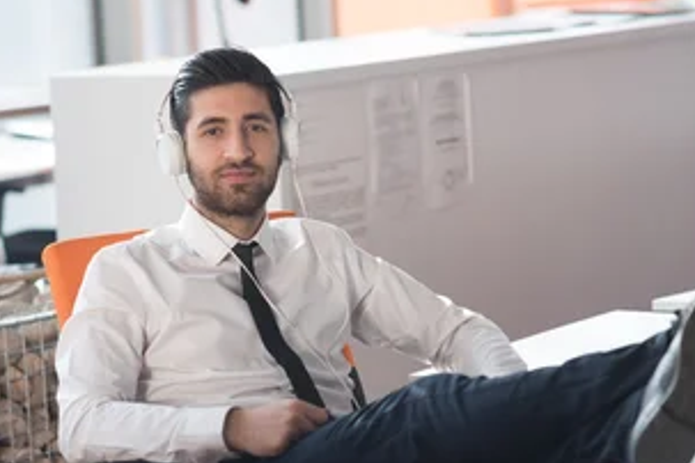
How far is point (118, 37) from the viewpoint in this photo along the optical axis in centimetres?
775

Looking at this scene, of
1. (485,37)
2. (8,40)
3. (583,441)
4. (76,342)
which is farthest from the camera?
(8,40)

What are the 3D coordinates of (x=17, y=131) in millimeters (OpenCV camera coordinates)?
(-1063, -321, 6817)

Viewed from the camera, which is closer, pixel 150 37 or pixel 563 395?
pixel 563 395

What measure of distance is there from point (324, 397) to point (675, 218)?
8.29 ft

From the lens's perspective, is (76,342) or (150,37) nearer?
(76,342)

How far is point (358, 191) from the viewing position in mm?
4580

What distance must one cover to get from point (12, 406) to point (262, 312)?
2.43 feet

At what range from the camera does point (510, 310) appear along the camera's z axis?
5075mm

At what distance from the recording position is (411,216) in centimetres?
475

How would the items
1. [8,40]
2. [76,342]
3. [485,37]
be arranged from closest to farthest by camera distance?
1. [76,342]
2. [485,37]
3. [8,40]

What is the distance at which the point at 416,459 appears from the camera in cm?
272

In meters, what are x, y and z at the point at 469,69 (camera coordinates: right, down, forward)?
(0.28, -0.38, 4.89)

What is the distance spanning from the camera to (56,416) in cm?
387

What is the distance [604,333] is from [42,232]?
3335 mm

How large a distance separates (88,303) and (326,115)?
1416 millimetres

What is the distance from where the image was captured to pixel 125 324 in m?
3.16

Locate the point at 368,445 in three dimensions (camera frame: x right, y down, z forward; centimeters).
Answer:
(3, 28, 276)

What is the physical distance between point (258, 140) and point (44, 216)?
15.1ft

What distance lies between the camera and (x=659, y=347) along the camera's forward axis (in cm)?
252

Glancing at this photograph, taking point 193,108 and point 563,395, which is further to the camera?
point 193,108

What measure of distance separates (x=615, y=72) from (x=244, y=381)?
2.40 meters

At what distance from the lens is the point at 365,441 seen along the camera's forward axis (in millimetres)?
2768
